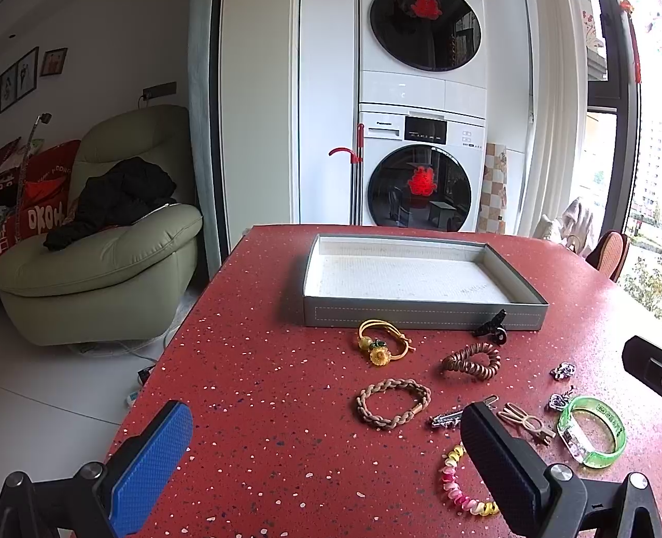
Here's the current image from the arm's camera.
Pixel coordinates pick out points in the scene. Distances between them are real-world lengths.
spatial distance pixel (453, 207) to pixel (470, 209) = 9.0 cm
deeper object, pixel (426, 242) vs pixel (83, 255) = Pixel (83, 255)
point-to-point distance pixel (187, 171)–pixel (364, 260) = 121.0 cm
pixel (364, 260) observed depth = 49.6 cm
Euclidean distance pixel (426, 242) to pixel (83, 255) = 104.6 cm
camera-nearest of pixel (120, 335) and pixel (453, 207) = Pixel (120, 335)
